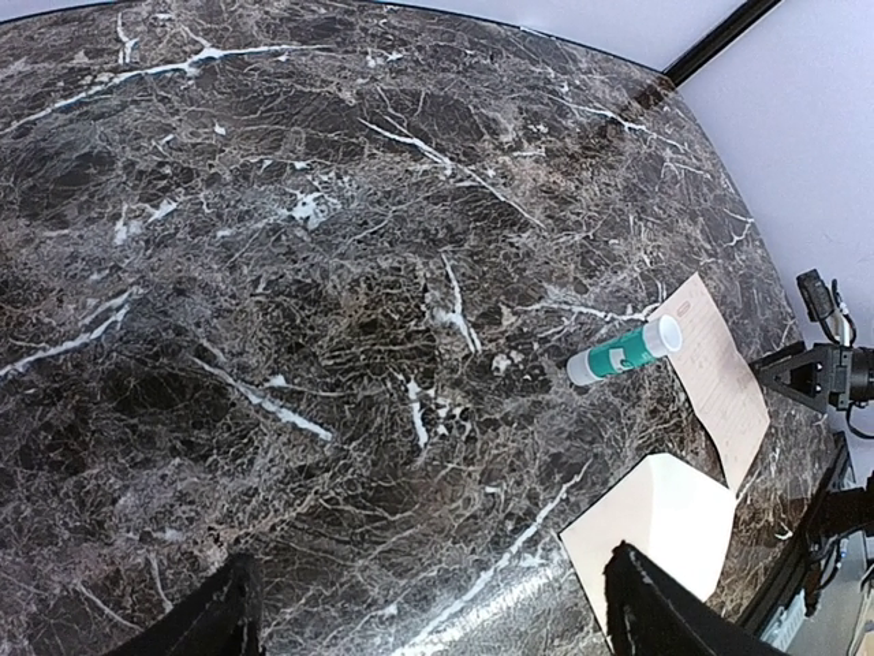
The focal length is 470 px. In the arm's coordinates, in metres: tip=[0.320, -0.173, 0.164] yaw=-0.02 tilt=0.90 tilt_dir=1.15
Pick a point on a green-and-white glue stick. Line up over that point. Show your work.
Green-and-white glue stick: pixel (653, 340)
Spot straight below the gripper: (303, 538)
Offset right in the image ~ 0.181 m
Offset up in the image ~ 0.106 m
Image right, in the arm's axes = (cos(yaw), sin(yaw)) = (cos(-0.02), sin(-0.02)) = (1.000, -0.020)
Image up, in the arm's axes = (-sin(yaw), cos(yaw)) = (0.020, 1.000)
Move = offset right * image right + offset up * image up = 0.181 * (1.000, -0.020) + 0.106 * (0.020, 1.000) = (0.183, 0.102) m
Target = tip + move = (0.320, -0.173) + (0.183, 0.102) = (0.503, -0.071) m
Distance to move = sqrt(0.183**2 + 0.102**2) = 0.210 m
Lined up before moving (within 0.02 m)? 0.210 >= 0.02, so no
